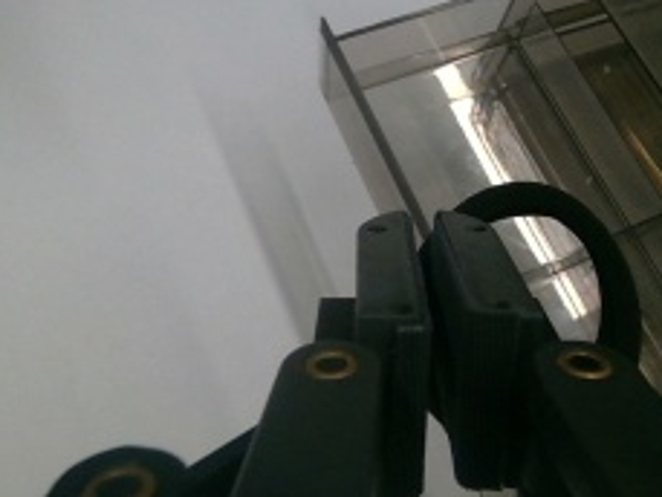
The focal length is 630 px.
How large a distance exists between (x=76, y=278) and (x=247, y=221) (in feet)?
0.175

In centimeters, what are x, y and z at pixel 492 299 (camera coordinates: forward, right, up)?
(7.5, 2.0, -0.6)

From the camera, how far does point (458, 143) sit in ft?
0.727

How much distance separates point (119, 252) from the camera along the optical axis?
196 millimetres

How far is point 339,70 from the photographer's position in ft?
0.514

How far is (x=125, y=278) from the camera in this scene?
0.194 metres

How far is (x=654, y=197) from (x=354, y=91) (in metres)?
0.086

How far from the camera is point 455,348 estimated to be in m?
0.076

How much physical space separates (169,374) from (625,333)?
0.129 metres

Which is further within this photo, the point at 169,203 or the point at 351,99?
the point at 169,203

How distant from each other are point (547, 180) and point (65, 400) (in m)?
0.160

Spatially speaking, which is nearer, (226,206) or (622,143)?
(622,143)

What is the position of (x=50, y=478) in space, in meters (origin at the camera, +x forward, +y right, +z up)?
(0.172, -0.074, -0.060)

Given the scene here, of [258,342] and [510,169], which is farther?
[510,169]

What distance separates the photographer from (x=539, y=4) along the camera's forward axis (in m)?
0.181

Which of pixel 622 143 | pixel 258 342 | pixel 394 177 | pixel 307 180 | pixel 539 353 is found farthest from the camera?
pixel 307 180

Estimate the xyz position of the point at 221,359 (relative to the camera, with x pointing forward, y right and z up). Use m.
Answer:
(0.187, -0.032, -0.032)

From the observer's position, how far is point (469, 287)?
0.258ft

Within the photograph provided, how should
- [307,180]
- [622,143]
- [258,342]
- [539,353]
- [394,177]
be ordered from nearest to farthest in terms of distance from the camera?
[539,353], [394,177], [622,143], [258,342], [307,180]

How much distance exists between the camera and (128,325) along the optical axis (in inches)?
7.42

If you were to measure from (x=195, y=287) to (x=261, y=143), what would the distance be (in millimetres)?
55

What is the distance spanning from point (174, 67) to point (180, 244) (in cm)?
6.7

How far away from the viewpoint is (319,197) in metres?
0.209
